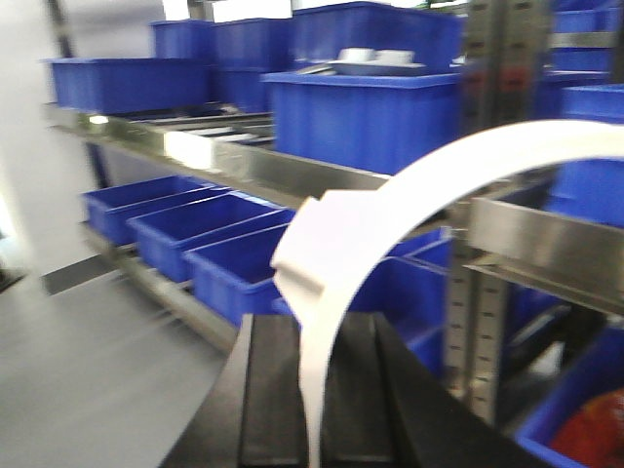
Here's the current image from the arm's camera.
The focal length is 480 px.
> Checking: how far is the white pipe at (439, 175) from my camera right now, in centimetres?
9
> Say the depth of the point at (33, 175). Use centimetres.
216
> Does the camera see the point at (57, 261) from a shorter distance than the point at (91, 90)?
No.
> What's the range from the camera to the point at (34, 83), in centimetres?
207
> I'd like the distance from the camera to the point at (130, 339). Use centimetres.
205
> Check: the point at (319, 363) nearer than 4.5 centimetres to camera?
No.
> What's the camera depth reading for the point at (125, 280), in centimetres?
251
